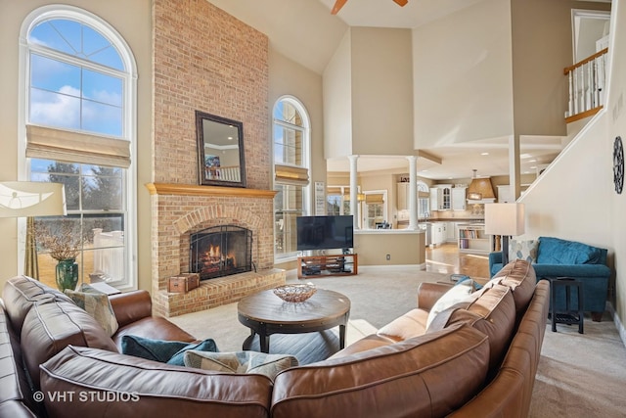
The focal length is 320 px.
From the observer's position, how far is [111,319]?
6.92ft

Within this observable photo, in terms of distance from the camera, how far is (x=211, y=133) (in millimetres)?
4652

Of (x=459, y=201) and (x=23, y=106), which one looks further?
(x=459, y=201)

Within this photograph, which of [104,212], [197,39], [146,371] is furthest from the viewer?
[197,39]

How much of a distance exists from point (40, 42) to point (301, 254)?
477 centimetres

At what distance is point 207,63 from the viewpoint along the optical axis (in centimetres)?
461

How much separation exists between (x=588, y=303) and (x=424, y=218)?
8.65 metres

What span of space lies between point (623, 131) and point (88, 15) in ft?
18.5

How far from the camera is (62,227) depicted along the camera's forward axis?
3416 mm

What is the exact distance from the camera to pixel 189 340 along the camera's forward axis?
204cm

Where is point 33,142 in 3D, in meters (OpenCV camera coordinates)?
(-2.74, -0.65, 3.16)

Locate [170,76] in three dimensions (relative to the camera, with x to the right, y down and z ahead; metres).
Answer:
(-1.87, -1.73, 4.21)

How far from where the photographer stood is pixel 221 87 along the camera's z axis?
4.79m

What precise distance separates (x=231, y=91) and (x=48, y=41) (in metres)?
2.19

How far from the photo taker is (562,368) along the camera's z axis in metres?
2.47

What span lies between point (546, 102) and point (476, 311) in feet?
18.2

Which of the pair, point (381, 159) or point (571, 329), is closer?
point (571, 329)

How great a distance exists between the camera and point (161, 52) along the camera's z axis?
13.5 feet

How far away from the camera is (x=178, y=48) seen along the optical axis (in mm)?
4277

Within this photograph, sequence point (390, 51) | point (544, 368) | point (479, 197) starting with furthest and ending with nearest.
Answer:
1. point (479, 197)
2. point (390, 51)
3. point (544, 368)

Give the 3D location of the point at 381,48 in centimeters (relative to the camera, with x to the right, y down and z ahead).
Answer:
(137, -319, 640)

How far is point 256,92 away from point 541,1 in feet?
16.5

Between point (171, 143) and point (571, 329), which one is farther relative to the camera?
point (171, 143)
